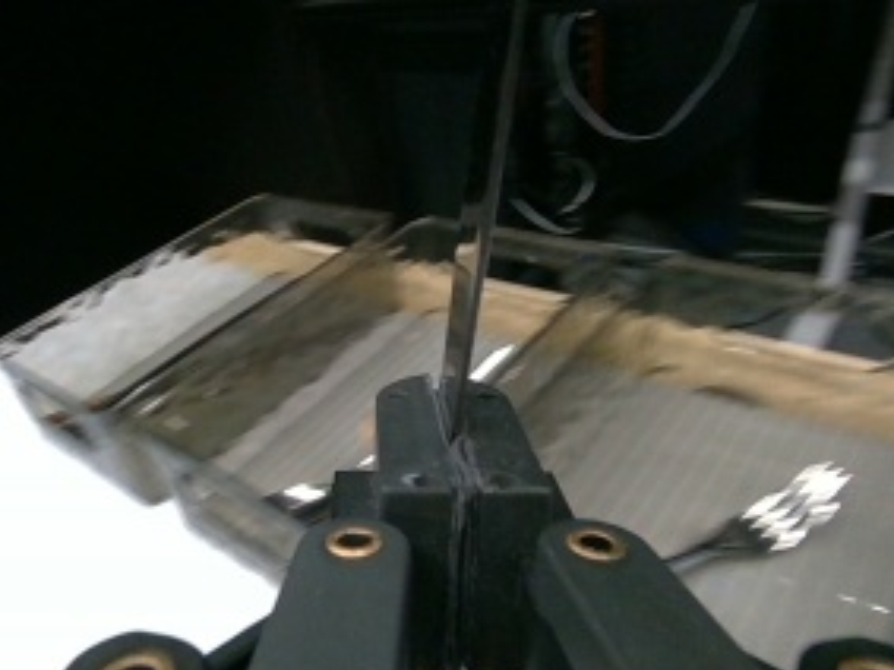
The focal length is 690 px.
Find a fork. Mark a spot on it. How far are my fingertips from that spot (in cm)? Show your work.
Where the fingertips would meet: pixel (420, 419), depth ~ 11.2 cm
Fork: pixel (785, 510), depth ~ 32.9 cm
Ahead = object depth - fingertip depth = 32.9 - 11.2 = 21.7 cm
Right of the fingertips ~ 19.3 cm
Down from the fingertips ~ 5.7 cm
Total distance = sqrt(ahead**2 + right**2 + down**2) = sqrt(21.7**2 + 19.3**2 + 5.7**2) = 29.6 cm
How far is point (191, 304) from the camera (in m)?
0.58
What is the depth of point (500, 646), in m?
0.08
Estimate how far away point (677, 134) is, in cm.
141.6
